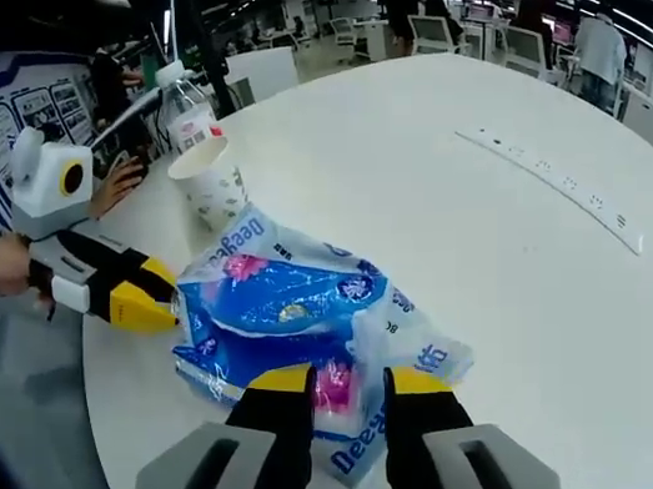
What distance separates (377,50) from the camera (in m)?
3.181

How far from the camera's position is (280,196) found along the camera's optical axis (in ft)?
0.917

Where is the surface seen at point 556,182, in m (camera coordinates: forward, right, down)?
(0.212, 0.264, -0.075)

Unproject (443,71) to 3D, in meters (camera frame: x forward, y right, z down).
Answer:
(0.521, 0.291, -0.451)

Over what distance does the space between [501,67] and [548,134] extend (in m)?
0.525

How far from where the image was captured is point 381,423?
10.7cm

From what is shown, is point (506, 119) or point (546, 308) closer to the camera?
point (546, 308)

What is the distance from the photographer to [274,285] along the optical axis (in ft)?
0.533

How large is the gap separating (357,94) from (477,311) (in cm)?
46.0

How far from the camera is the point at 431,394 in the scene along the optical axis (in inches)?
3.06

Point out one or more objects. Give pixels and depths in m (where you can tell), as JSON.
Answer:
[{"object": "paper cup", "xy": [212, 181], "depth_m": 0.211}, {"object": "long white power strip", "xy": [553, 185], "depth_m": 0.211}, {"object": "white table", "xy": [460, 197], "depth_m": 0.225}, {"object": "clear water bottle", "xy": [184, 110]}]

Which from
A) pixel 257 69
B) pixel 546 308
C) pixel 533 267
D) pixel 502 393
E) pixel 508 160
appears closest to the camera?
pixel 502 393

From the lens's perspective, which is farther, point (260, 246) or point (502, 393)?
point (260, 246)

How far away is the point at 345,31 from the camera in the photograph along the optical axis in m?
3.389

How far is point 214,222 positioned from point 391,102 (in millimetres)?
353

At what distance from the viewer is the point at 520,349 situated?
0.420ft

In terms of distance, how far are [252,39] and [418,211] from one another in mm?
5814

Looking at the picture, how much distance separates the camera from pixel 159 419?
144mm
